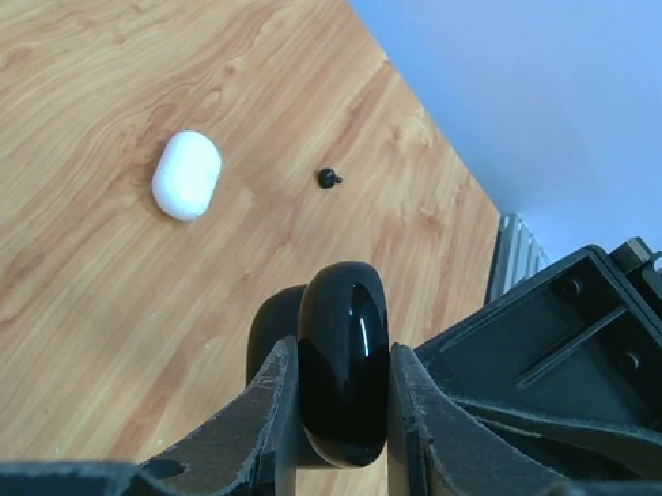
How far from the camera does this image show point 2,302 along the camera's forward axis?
0.973 feet

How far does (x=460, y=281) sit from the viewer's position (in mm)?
655

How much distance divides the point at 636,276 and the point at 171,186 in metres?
0.278

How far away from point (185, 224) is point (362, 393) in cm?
28.8

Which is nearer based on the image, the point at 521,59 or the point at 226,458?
the point at 226,458

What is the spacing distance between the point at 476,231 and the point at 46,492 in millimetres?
729

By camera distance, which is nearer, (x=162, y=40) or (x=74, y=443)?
(x=74, y=443)

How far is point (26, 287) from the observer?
1.009ft

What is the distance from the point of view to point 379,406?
137 millimetres

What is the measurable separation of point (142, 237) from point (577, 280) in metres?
0.269

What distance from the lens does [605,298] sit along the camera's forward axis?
0.615ft

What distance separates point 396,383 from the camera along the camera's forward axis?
0.389 feet

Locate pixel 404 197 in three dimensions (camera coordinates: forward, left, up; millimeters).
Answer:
(631, -79, 53)

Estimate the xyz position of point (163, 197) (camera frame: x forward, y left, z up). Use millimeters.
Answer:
(378, 105, 31)

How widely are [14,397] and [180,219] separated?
0.496ft

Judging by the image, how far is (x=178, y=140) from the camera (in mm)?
396

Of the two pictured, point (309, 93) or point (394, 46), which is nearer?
point (309, 93)

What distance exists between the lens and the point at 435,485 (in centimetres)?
7.1

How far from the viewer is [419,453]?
8.3 cm

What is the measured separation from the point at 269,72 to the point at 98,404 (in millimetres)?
333

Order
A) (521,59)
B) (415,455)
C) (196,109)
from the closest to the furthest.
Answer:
(415,455) → (196,109) → (521,59)

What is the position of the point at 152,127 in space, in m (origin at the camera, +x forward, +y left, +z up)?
(0.412, 0.121, 0.082)

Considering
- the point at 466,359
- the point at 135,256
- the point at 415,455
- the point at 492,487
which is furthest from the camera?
the point at 135,256
